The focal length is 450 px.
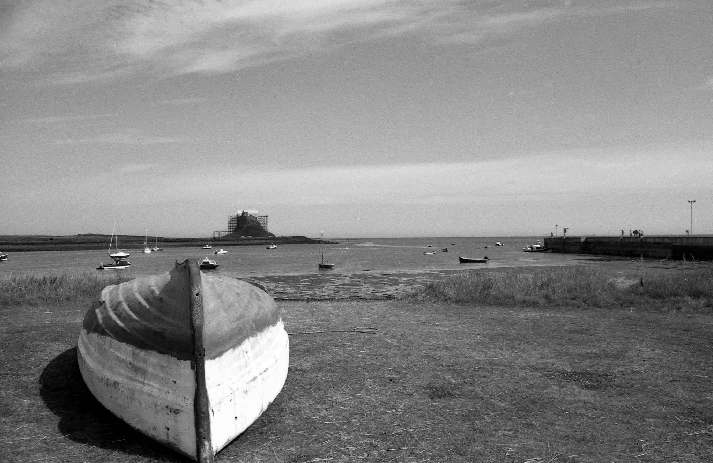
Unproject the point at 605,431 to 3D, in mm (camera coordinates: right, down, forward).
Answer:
(2633, 2113, 4719)

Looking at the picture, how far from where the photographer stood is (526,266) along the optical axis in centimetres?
5194

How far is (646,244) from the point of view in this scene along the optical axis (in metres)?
66.1

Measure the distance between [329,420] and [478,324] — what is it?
616 cm

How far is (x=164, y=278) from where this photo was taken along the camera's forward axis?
5039mm

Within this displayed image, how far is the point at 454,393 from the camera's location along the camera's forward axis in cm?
580

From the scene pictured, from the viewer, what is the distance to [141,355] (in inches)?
169

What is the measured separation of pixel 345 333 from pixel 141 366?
5.36 metres

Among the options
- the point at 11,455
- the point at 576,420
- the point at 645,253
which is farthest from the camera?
the point at 645,253

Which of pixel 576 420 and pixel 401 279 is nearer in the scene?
pixel 576 420

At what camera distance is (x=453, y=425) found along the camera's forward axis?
192 inches

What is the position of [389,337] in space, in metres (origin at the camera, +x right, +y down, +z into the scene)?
(0.65, 2.12, 8.88)

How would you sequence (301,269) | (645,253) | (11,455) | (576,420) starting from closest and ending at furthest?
(11,455)
(576,420)
(301,269)
(645,253)

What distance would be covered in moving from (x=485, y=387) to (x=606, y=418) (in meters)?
1.46

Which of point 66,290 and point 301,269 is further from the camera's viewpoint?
point 301,269

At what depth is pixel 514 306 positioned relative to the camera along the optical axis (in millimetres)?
13141

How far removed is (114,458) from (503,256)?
79286mm

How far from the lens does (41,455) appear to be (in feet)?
13.8

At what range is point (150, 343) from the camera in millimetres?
4285

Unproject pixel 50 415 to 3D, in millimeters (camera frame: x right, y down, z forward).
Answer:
(-3457, 2079, 5039)

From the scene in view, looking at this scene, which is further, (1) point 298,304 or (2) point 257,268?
(2) point 257,268

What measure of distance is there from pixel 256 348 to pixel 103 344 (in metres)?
1.60

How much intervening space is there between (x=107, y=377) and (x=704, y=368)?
814cm
